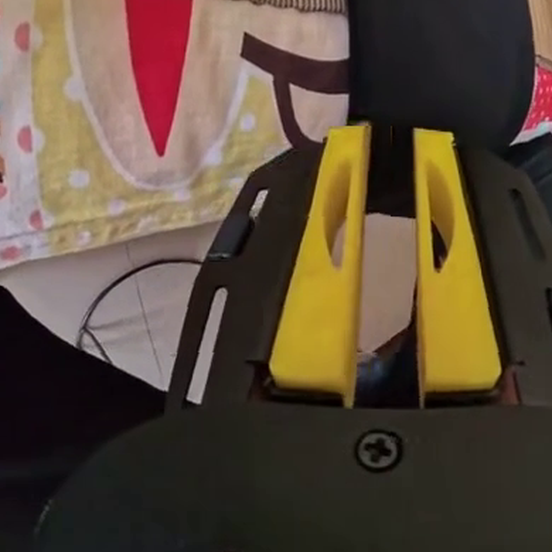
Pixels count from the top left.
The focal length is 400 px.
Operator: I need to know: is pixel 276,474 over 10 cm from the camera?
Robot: nope
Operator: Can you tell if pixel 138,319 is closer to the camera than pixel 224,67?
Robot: nope
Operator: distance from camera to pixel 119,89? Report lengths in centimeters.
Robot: 15.4 cm
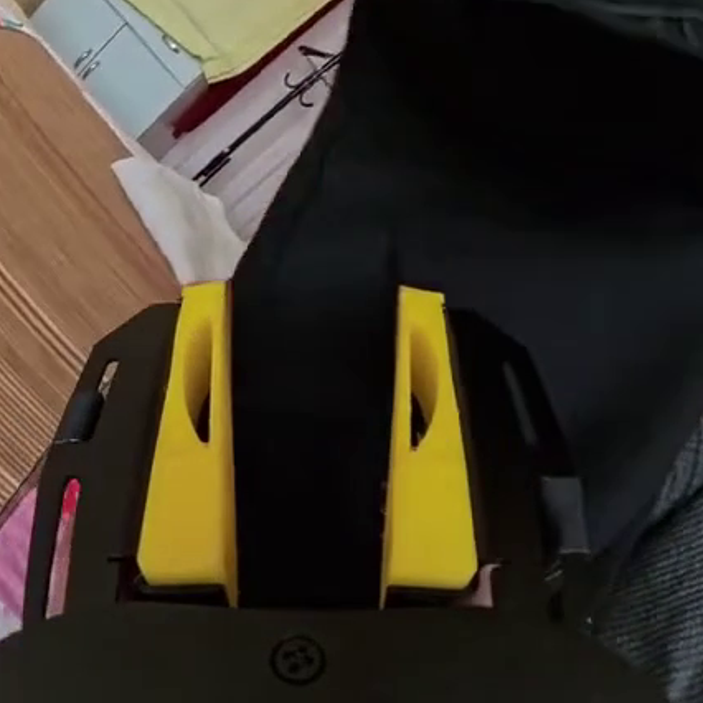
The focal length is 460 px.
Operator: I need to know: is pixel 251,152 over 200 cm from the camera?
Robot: yep
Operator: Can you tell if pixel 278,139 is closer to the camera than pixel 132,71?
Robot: nope
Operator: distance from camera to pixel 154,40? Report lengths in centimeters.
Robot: 186.9 cm
